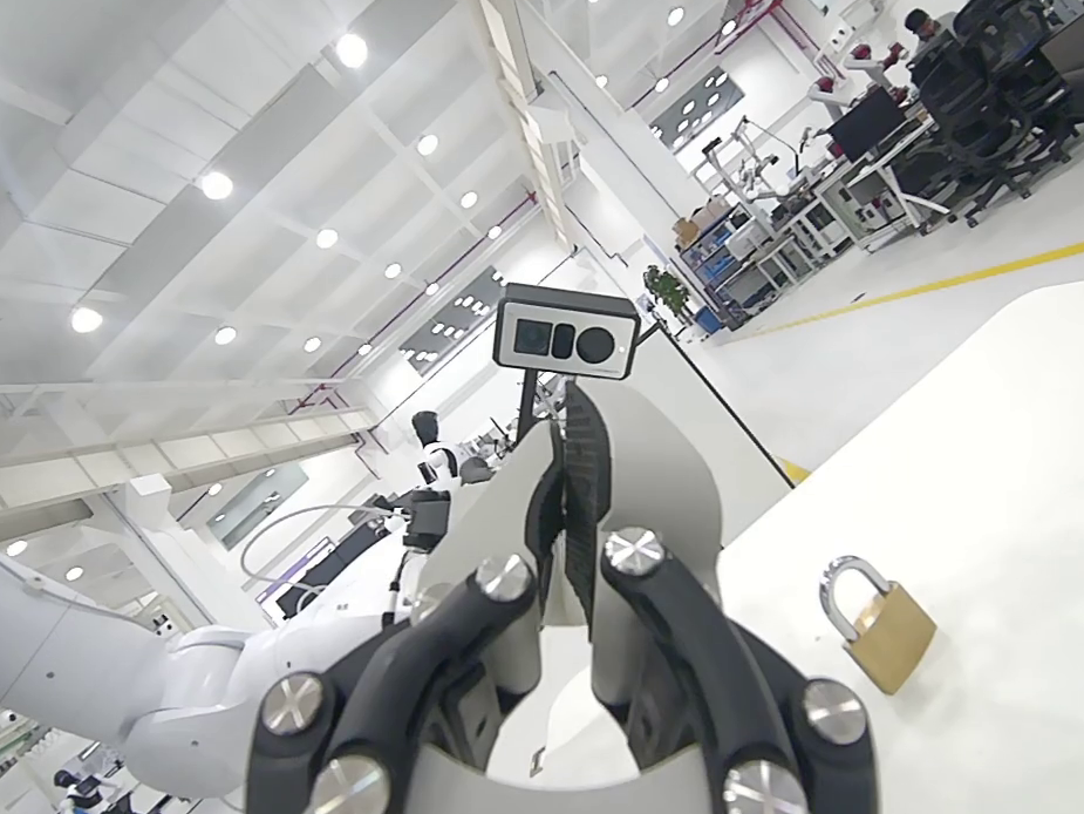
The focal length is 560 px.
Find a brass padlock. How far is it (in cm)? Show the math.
Location: (880, 630)
Edges: (845, 644), (904, 589)
Size in pixels = √((904 - 845)² + (644 - 589)²) = 81 px
Actual size ≈ 4.2 cm
Distance from the camera = focal length · actual size / size in pixels = 560 · 4.2 / 81 = 29.0 cm
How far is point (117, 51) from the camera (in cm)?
252.8
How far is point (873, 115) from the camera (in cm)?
424.3
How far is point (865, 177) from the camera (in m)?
4.385
